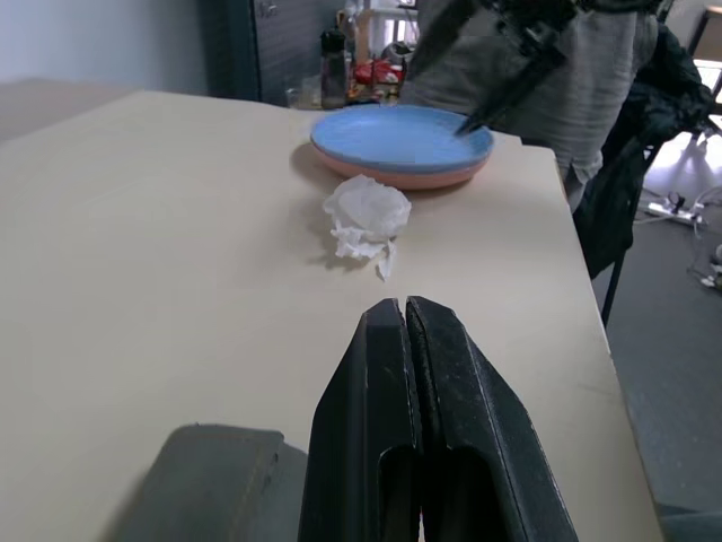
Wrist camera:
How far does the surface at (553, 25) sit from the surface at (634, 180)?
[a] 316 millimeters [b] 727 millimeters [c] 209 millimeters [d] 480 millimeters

b

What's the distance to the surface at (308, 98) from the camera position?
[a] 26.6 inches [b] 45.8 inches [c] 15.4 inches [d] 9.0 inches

b

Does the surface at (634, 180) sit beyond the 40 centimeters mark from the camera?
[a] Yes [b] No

a

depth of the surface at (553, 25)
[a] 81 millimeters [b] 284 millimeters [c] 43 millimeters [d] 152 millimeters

b

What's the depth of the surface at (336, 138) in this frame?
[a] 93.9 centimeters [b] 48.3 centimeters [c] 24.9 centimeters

b

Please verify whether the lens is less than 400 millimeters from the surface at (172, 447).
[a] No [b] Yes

b

